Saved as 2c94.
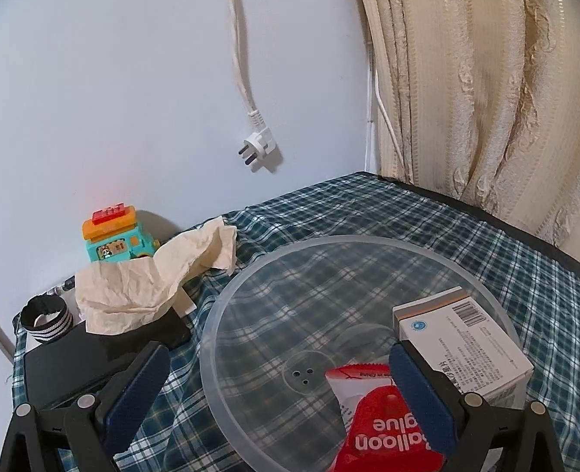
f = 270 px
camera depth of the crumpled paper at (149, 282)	223 millimeters
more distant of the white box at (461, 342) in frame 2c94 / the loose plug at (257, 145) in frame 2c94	The loose plug
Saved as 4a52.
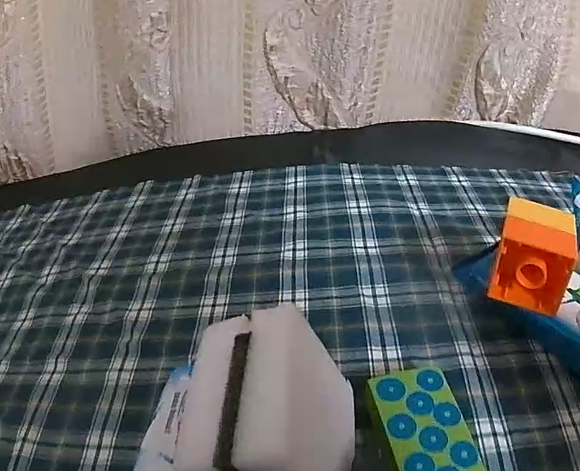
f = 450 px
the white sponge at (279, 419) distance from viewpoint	86 millimeters
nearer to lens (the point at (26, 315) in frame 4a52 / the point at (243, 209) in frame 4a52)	The point at (26, 315) in frame 4a52
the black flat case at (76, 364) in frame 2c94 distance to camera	144 millimeters
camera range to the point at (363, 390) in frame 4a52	162 millimeters
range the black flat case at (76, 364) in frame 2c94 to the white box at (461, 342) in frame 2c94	281 millimeters
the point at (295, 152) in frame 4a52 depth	344 millimeters
